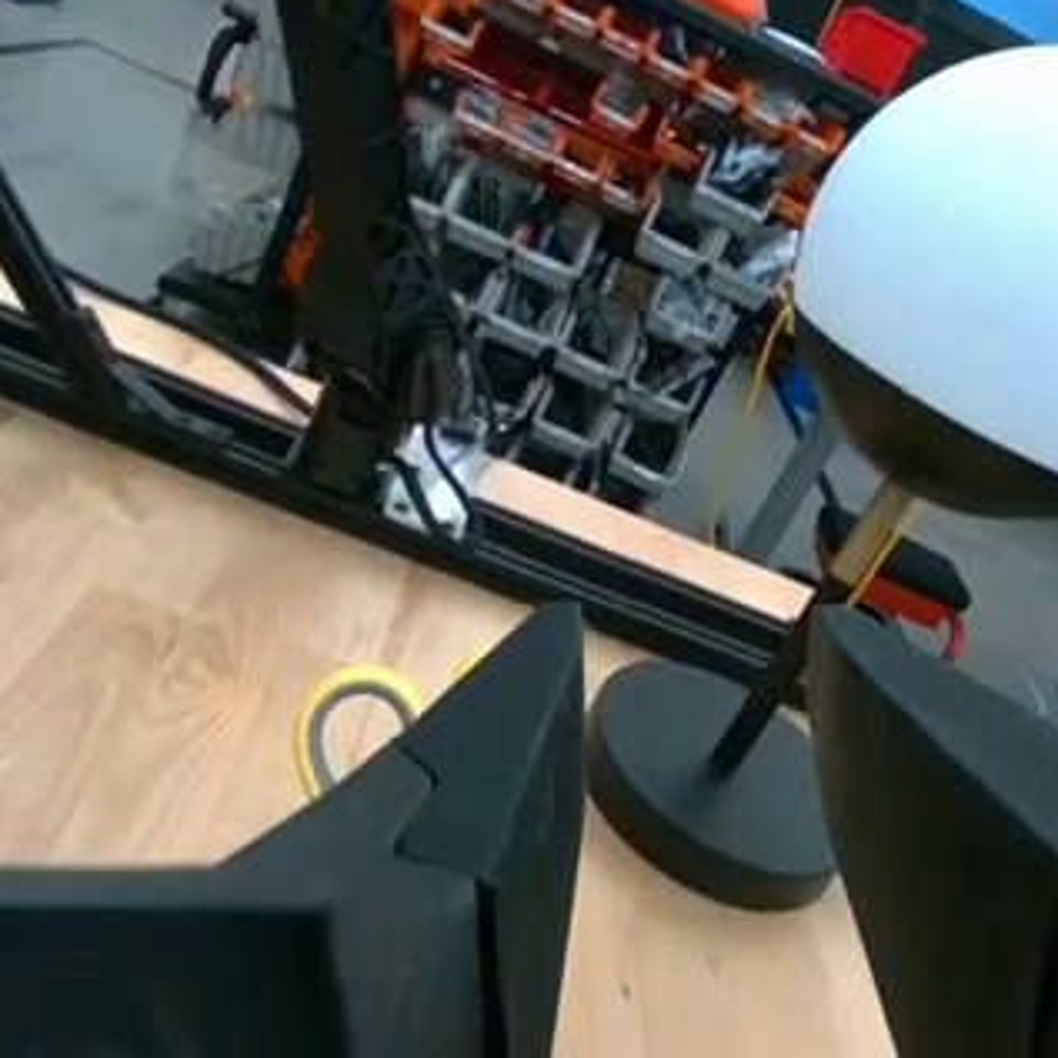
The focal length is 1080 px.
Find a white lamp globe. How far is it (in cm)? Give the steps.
Pixel: (1042, 272)
Edges: (1044, 48), (1044, 512)
Span in the image = 512 − 48 = 464 px
Physical span ≈ 18.3 cm
Depth = focal length × physical span ÷ span in the image = 1080 × 18.3 ÷ 464 = 42.6 cm
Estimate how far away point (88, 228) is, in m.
2.936
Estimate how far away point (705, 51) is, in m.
2.103
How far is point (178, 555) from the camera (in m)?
0.552
